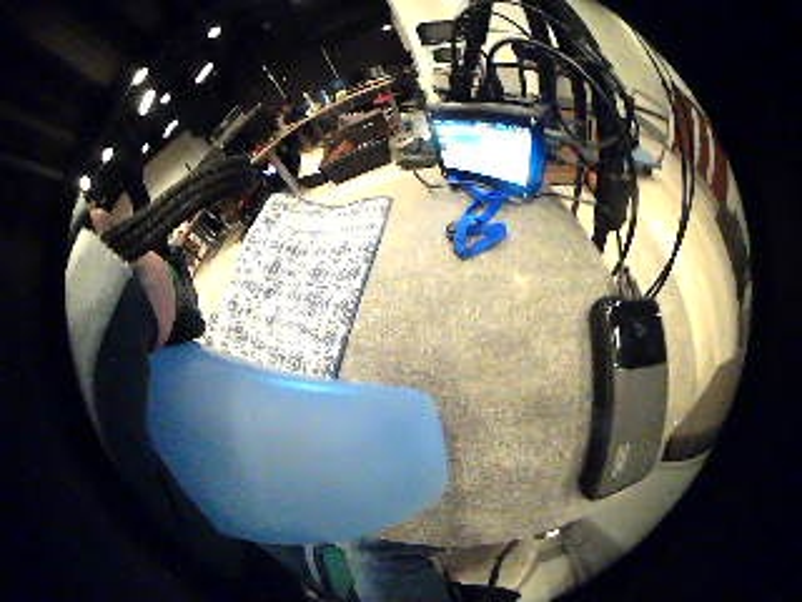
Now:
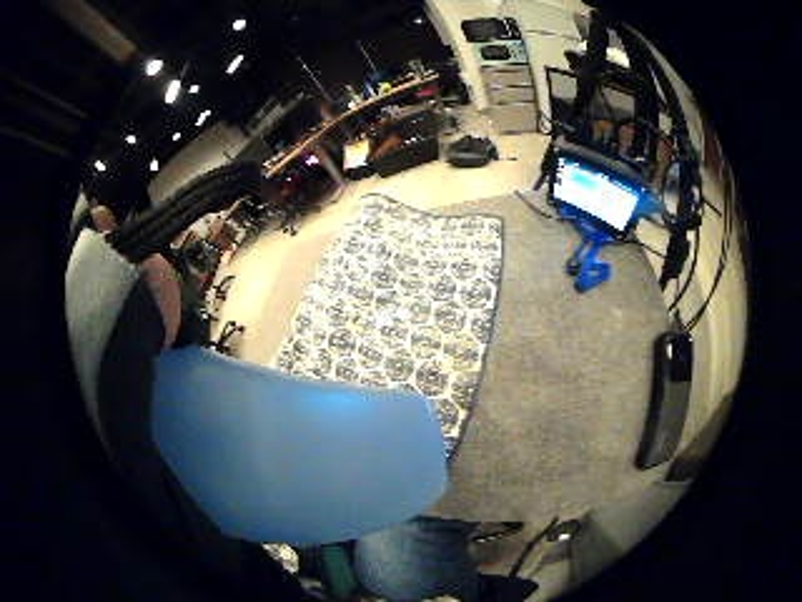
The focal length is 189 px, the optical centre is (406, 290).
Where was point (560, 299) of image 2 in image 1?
[437, 270]
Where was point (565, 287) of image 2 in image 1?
[445, 256]
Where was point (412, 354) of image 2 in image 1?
[285, 342]
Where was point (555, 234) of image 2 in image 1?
[443, 204]
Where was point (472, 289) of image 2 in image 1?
[342, 271]
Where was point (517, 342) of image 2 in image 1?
[382, 322]
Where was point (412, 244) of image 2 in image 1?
[303, 235]
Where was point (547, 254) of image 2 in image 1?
[430, 225]
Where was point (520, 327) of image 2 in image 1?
[387, 305]
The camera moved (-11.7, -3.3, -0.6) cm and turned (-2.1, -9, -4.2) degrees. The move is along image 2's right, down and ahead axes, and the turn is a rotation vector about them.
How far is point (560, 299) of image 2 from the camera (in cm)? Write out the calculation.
In image 1: (437, 270)
Lens distortion: too large to triangulate
Depth by eye ~ 17.9 cm
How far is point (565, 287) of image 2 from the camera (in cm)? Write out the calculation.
In image 1: (445, 256)
Lens distortion: too large to triangulate
Depth by eye ~ 18.1 cm
